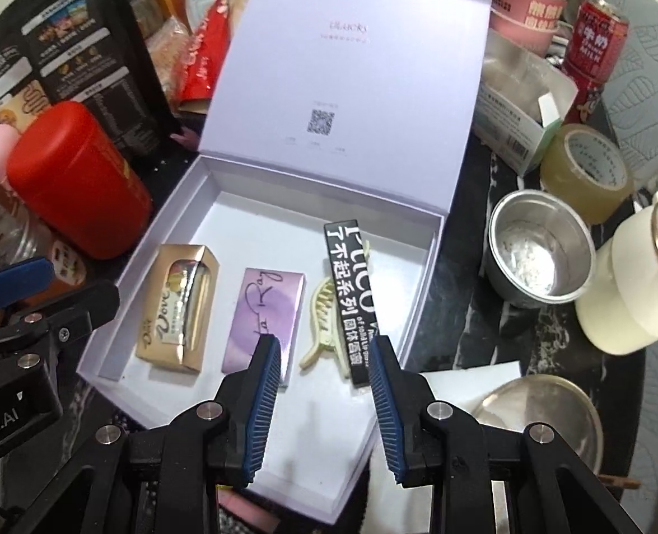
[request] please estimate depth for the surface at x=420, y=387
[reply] 0.088 metres or so.
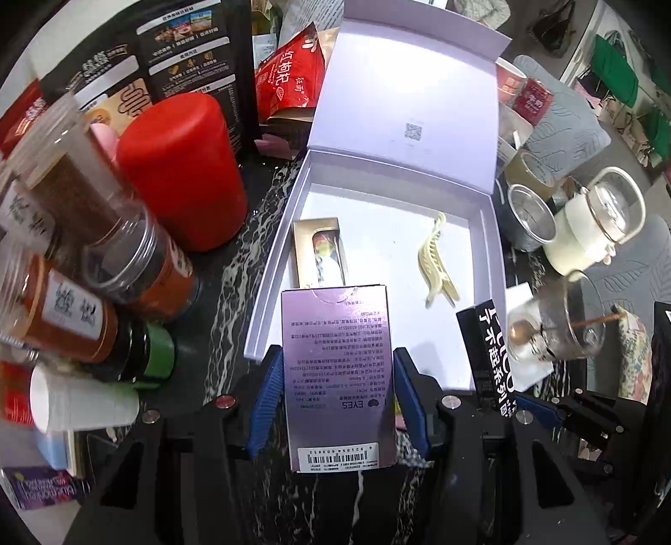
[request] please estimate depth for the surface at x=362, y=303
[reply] 0.117 metres or so.
